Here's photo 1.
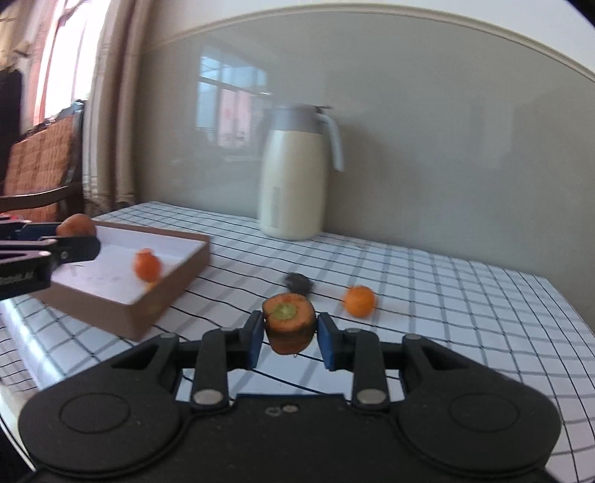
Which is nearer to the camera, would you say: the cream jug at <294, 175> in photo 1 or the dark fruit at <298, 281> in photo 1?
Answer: The dark fruit, by the look of it.
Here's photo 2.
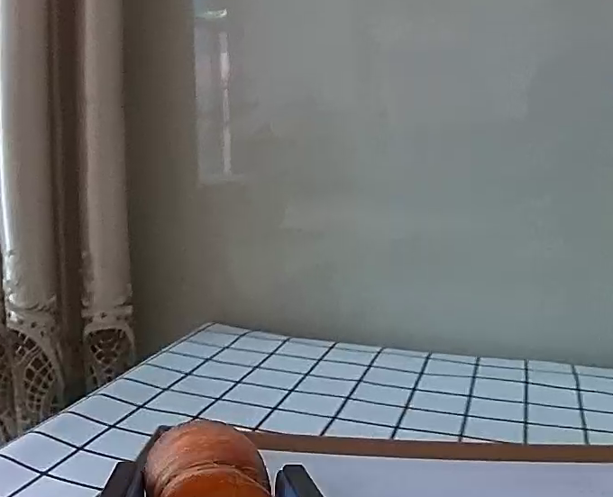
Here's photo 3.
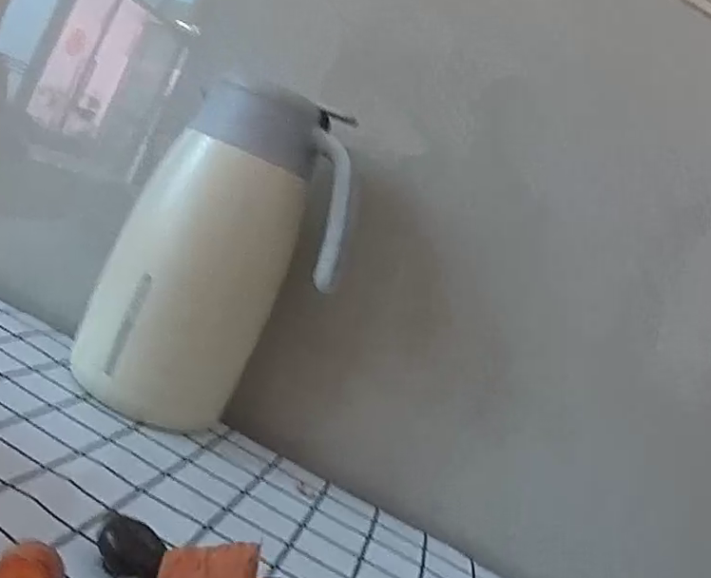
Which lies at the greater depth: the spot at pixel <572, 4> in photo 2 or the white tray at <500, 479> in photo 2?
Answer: The spot at pixel <572, 4> in photo 2, it's more distant.
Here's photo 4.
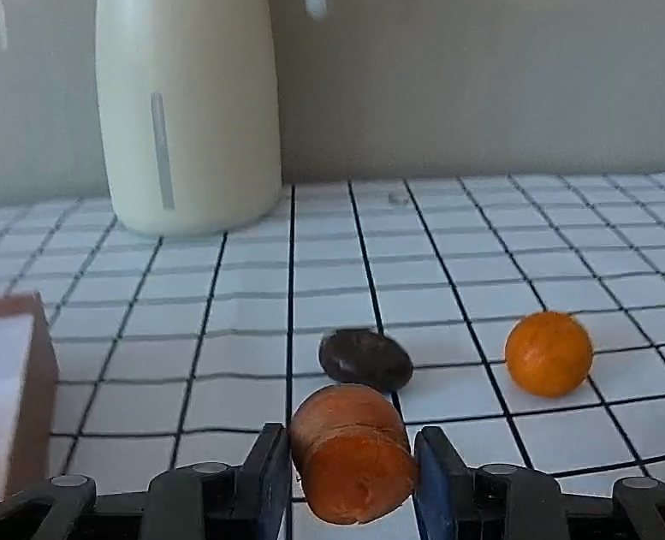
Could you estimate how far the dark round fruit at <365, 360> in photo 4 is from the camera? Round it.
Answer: 27 centimeters or so.
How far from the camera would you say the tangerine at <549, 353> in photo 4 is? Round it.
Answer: About 26 centimeters from the camera.
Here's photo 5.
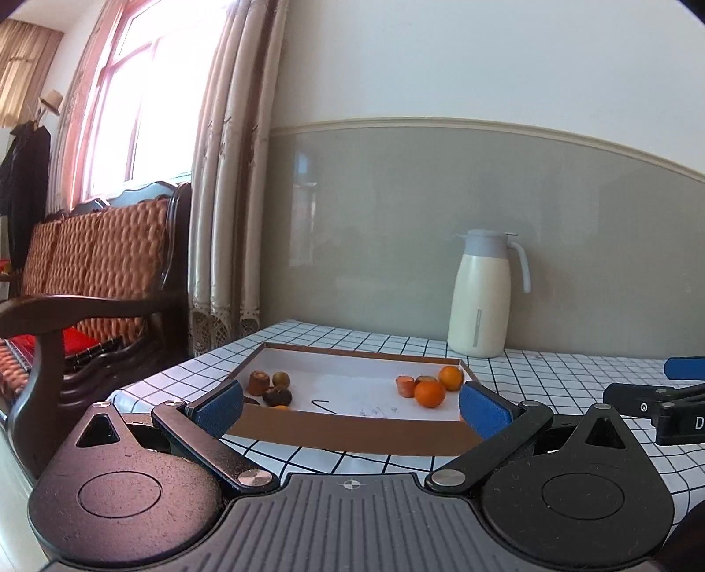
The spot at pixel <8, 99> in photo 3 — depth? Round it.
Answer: The depth is 65 centimeters.
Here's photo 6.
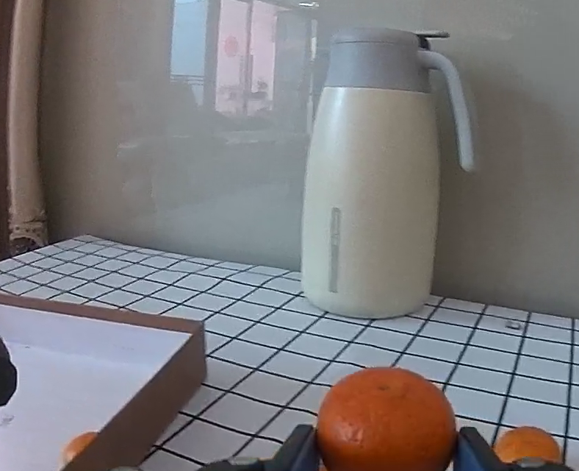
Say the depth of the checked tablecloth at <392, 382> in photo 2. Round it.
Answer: I'd say 56 centimeters.
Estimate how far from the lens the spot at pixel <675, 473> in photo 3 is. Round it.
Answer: 57 centimeters, roughly.
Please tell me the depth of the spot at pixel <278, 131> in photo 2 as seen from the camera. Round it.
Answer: It's about 69 centimeters away.
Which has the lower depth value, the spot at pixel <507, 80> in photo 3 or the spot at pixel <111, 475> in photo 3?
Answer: Closer: the spot at pixel <111, 475> in photo 3
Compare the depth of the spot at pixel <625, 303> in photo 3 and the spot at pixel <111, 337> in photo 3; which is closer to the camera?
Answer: Going with the spot at pixel <111, 337> in photo 3.
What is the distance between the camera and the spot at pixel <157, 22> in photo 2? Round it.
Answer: About 71 centimeters from the camera.
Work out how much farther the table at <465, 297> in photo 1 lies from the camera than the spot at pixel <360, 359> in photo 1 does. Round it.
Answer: Something like 30 centimeters.
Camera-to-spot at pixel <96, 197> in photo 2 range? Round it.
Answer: Roughly 66 centimeters.
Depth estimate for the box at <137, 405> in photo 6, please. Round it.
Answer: The box at <137, 405> in photo 6 sits about 29 centimeters away.
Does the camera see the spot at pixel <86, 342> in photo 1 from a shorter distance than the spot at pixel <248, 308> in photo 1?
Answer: yes
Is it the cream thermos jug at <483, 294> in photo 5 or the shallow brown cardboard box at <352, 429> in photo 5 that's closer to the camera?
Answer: It looks like the shallow brown cardboard box is nearer.
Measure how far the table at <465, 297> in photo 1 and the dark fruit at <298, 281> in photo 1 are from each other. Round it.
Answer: Estimated: 27 centimeters.
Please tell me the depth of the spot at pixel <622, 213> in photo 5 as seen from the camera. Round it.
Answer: The camera is 61 centimeters from the spot at pixel <622, 213> in photo 5.
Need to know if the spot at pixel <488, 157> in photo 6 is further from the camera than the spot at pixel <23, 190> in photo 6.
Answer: no
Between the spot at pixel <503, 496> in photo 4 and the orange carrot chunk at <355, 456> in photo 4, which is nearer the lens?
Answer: That's the spot at pixel <503, 496> in photo 4.
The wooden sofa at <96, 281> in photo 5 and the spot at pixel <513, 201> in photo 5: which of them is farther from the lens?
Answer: It's the wooden sofa at <96, 281> in photo 5.
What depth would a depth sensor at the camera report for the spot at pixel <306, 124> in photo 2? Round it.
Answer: Roughly 68 centimeters from the viewpoint.
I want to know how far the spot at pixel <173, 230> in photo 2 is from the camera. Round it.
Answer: 74 centimeters.
